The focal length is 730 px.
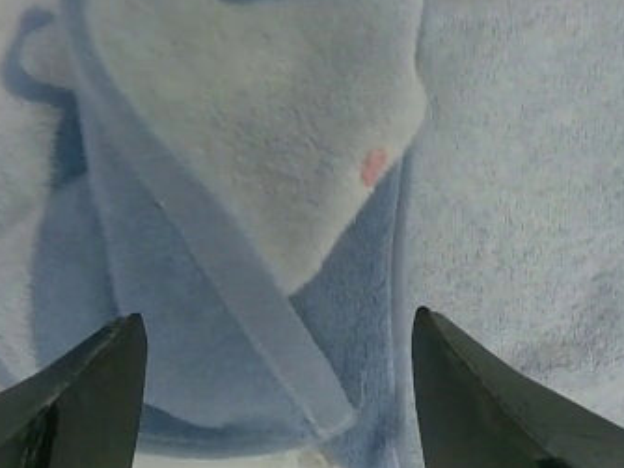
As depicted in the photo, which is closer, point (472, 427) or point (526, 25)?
point (472, 427)

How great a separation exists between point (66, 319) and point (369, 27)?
12.2cm

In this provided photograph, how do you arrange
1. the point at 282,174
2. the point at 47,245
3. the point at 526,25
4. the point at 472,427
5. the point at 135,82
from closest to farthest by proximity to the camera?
the point at 472,427 → the point at 135,82 → the point at 282,174 → the point at 47,245 → the point at 526,25

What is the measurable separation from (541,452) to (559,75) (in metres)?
0.199

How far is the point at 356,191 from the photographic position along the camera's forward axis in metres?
0.211

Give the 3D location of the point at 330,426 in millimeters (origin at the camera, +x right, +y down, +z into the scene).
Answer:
(6, 62, 237)

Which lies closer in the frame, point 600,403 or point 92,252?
point 92,252

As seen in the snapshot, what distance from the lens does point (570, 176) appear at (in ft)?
0.871

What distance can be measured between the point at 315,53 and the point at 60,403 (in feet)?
0.425

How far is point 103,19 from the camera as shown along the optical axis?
6.48 inches

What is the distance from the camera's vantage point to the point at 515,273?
0.266 meters

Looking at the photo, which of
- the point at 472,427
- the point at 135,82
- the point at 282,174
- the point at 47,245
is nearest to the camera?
the point at 472,427

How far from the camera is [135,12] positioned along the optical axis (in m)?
0.169

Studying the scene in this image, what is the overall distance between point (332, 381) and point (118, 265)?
0.075 metres

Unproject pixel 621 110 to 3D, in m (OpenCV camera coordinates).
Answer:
(0.106, -0.042, 0.255)

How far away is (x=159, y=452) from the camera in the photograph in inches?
9.28

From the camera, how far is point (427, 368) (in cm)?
13.4

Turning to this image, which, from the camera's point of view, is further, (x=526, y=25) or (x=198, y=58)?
(x=526, y=25)

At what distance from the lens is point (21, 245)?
0.224 m

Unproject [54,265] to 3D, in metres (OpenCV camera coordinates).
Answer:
(-0.079, 0.010, 0.222)

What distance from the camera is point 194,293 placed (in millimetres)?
209

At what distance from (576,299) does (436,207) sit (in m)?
0.063
